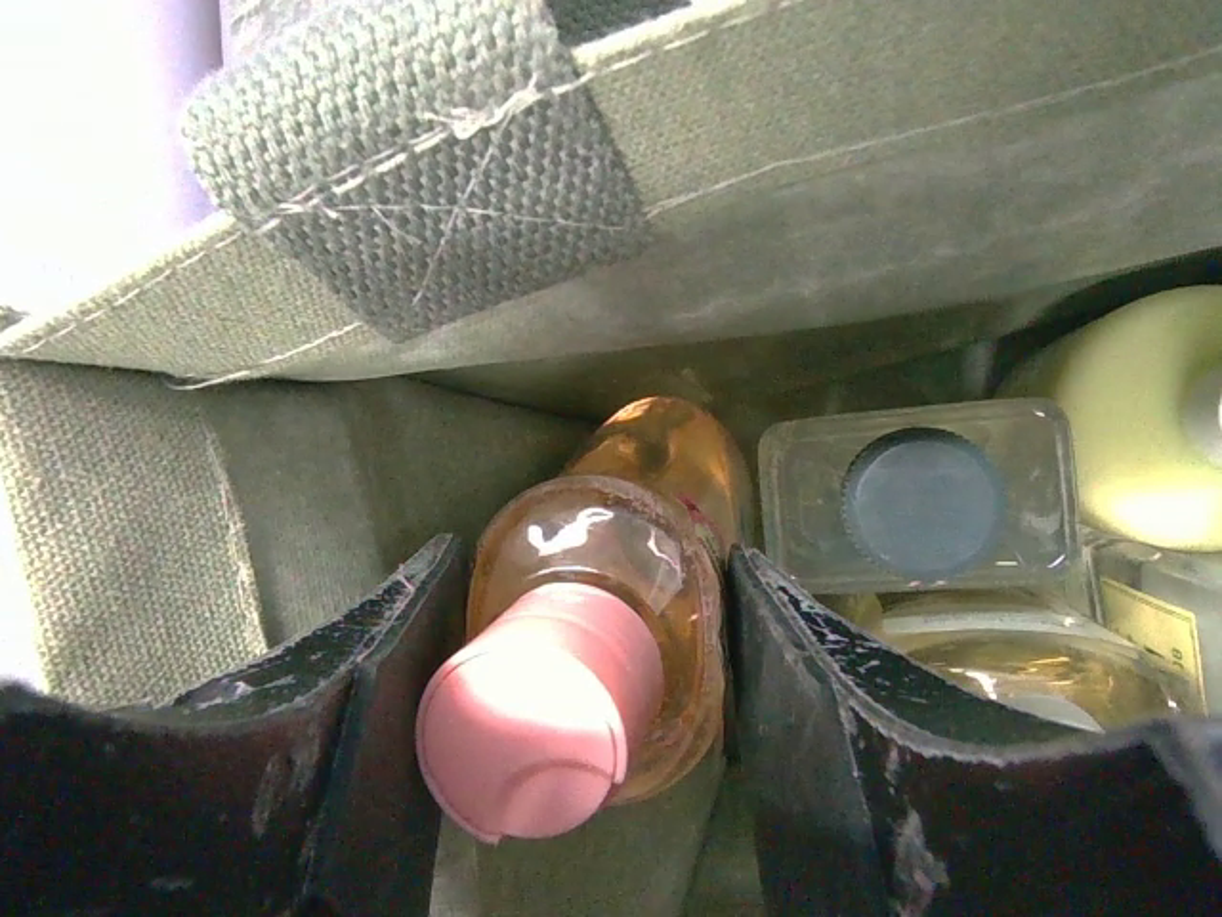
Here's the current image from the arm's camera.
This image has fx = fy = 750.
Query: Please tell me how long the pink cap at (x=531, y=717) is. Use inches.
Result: 1.4 inches.
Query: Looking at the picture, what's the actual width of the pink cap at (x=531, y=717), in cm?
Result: 2.5 centimetres.
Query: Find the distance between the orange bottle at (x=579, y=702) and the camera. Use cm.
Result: 9.3 centimetres.
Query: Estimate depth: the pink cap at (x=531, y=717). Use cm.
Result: 9.4 centimetres.
